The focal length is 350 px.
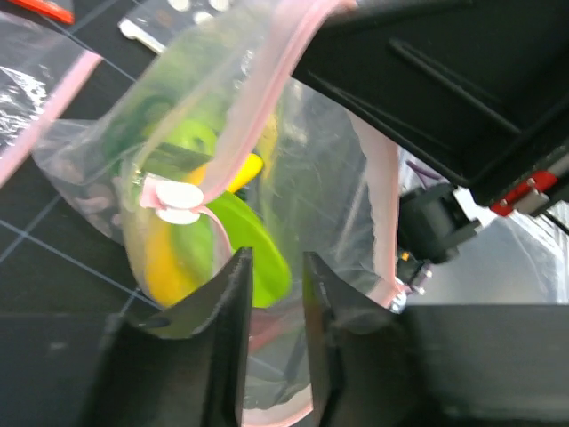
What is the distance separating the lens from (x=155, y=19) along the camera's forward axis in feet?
1.44

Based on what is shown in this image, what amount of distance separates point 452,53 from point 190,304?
0.10 metres

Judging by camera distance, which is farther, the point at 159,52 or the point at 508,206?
the point at 159,52

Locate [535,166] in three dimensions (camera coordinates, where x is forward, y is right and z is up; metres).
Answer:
(0.103, 0.074, 0.014)

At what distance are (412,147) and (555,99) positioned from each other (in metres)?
0.04

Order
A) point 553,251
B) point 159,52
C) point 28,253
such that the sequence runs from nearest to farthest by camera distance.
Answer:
point 28,253 < point 159,52 < point 553,251

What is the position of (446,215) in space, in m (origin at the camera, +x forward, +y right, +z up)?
(0.375, 0.174, 0.000)

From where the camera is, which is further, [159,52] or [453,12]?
[159,52]

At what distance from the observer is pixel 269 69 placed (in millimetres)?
109

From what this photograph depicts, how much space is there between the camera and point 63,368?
1.22 inches

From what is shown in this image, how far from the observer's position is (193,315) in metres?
0.08

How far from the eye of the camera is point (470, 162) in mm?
121

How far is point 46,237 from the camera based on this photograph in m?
0.31

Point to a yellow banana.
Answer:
[169, 258]

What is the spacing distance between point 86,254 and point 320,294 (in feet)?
0.99

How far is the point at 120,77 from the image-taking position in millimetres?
399

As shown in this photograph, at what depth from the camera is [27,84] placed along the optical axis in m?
0.34
